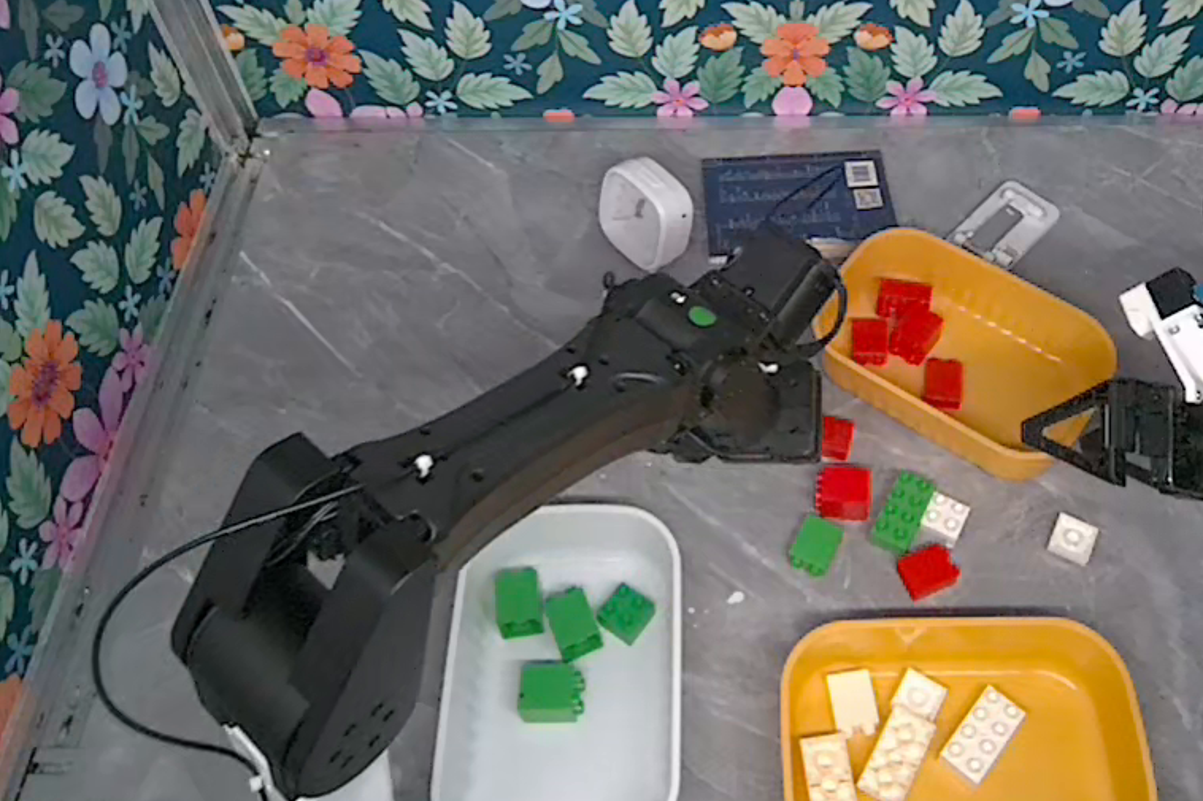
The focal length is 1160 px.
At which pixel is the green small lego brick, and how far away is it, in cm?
(814, 544), 92.8 cm
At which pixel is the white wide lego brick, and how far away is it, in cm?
(989, 727), 82.2 cm
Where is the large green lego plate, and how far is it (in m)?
(911, 497), 0.942 m
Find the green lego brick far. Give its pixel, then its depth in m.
(627, 611), 0.878 m
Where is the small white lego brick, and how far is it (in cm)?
(856, 703), 84.0 cm
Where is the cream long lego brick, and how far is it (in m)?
(830, 774), 0.813 m
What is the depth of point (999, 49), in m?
1.19
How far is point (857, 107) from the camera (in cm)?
124.0
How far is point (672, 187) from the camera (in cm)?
104.8
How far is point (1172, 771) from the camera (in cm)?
82.5
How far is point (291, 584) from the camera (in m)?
0.51
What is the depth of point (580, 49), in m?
1.19
